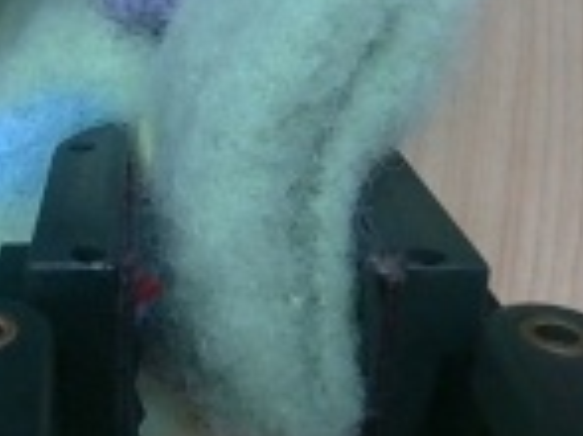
**Question:** If I'm looking through this camera, how far away is the fuzzy sock at column 291, row 152? Use millimeters.
**Answer:** Around 83mm.

**Question:** Straight-line distance, the fuzzy sock at column 291, row 152 to the surface at column 33, row 204? Use millimeters.
**Answer:** Around 29mm.

**Question:** Distance from the surface at column 188, row 37 to the surface at column 176, row 378? Use millimeters.
**Answer:** Around 36mm.

**Question:** Under 48mm from the camera, the surface at column 176, row 378?
**Answer:** No.

**Question:** Checking: how far is the surface at column 33, row 204 from my camera right now? Use millimeters.
**Answer:** Around 91mm.

**Question:** How far apart, point to point, are the surface at column 469, row 271 and the surface at column 251, row 212? Use millimeters.
**Answer:** Around 20mm.

**Question:** I need the actual distance from the surface at column 216, row 85 to the surface at column 259, row 97, not the on-screen one. Use millimeters.
**Answer:** Around 5mm.

**Question:** I'd like the distance from the camera to the surface at column 188, row 37. Use millimeters.
**Answer:** Around 92mm.

